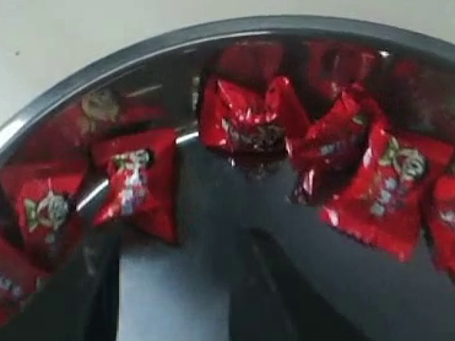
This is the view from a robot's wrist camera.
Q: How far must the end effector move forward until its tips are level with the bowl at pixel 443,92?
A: Roughly 8.0 centimetres.
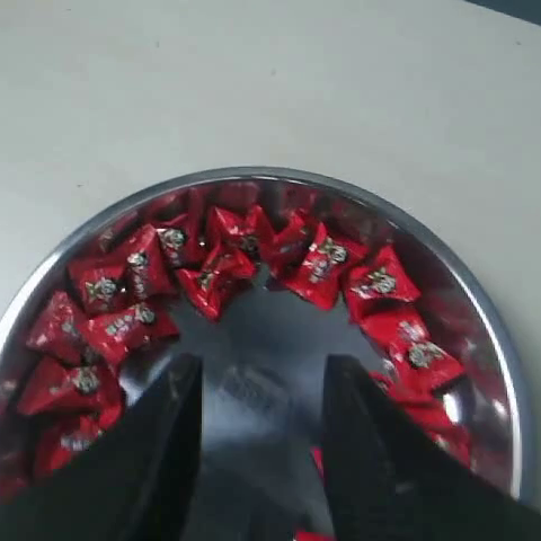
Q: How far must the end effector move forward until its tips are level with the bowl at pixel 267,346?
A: Roughly 14.6 centimetres.
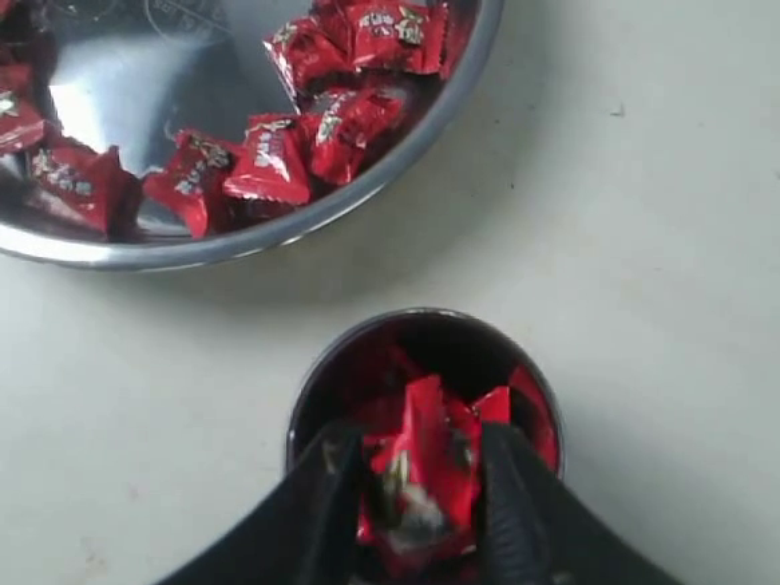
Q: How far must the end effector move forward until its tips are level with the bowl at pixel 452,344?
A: Roughly 5.4 centimetres.
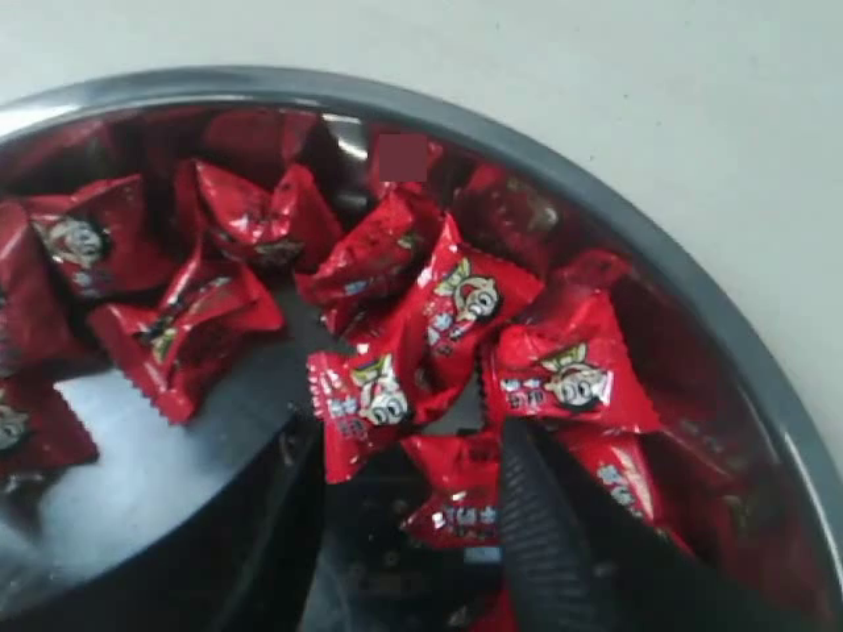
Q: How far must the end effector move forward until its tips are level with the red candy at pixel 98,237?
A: Roughly 3.1 centimetres.
